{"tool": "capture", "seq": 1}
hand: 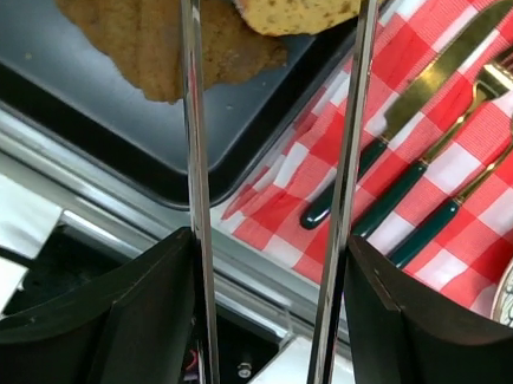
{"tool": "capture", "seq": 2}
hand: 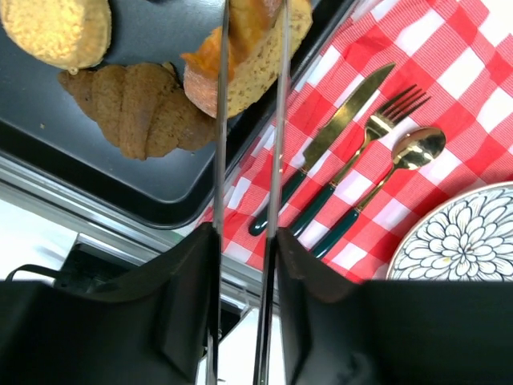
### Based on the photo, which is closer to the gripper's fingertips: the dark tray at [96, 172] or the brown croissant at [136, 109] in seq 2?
the brown croissant

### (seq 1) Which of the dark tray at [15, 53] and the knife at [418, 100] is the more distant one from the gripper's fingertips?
the dark tray

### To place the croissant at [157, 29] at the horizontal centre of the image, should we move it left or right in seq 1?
right

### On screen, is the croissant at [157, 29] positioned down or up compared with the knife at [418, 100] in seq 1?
up

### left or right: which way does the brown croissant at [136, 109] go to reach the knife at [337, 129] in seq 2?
right

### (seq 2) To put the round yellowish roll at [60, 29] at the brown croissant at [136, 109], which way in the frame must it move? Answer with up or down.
down

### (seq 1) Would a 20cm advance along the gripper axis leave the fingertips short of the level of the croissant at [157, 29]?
no

